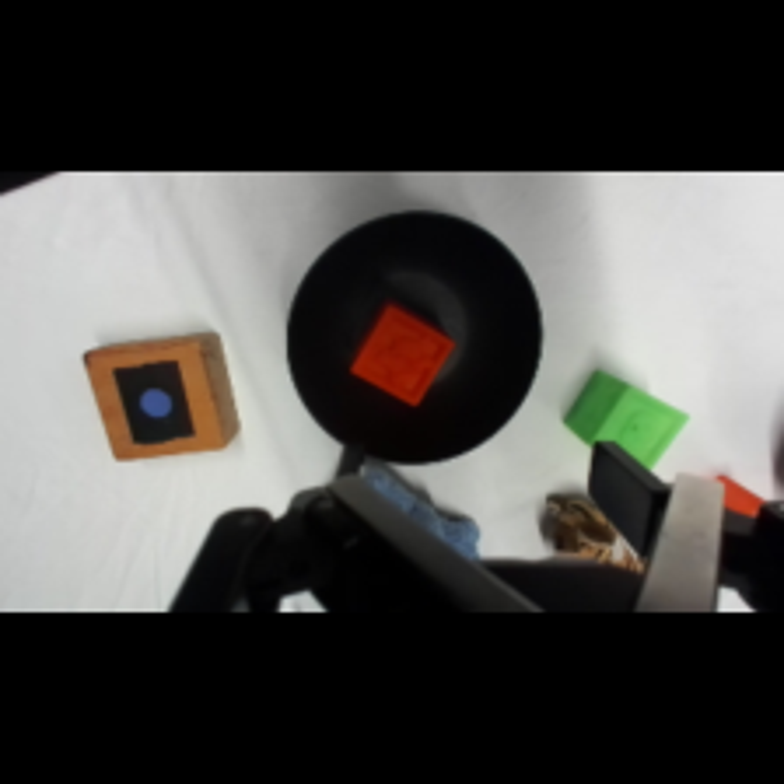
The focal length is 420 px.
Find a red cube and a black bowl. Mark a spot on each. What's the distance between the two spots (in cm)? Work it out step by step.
Red cube: pixel (400, 355), depth: about 29.9 cm
Black bowl: pixel (456, 274), depth: about 32.5 cm
Difference in the image plane: about 7.8 cm
Depth difference = 32.5 - 29.9 = 2.6 cm
Straight-line distance = sqrt(difference in the image plane^2 + depth difference^2) = sqrt(7.8^2 + 2.6^2) = 8.2 cm
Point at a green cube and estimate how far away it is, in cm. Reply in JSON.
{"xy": [607, 411], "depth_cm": 32.2}
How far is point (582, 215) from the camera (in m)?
0.324
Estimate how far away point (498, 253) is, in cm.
27.8
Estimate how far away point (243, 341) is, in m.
0.345
